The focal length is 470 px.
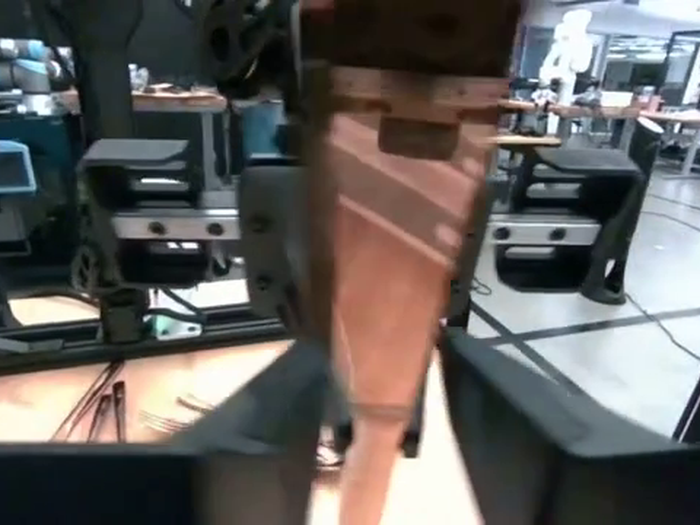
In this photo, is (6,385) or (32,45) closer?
(6,385)

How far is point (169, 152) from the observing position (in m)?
0.164

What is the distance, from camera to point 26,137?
222.1 cm

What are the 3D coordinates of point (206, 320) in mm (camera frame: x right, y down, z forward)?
(-180, 72, 584)

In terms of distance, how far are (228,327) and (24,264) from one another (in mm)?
2607

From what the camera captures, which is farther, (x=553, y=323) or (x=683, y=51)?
(x=683, y=51)

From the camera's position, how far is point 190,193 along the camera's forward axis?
0.170 m

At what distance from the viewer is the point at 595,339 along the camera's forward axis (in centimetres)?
246.8

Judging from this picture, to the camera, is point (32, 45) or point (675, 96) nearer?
point (32, 45)

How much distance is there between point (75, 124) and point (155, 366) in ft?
7.378

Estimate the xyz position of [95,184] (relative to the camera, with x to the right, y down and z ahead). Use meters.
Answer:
(-0.089, -0.027, 0.162)

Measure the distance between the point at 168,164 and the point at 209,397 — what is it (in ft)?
1.236

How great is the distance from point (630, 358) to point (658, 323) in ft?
1.721

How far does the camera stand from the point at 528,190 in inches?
6.92

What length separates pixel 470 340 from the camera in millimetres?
101

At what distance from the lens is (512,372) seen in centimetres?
8.4

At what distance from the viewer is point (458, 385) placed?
0.093 metres

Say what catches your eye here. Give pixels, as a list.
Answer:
- blade [393, 219]
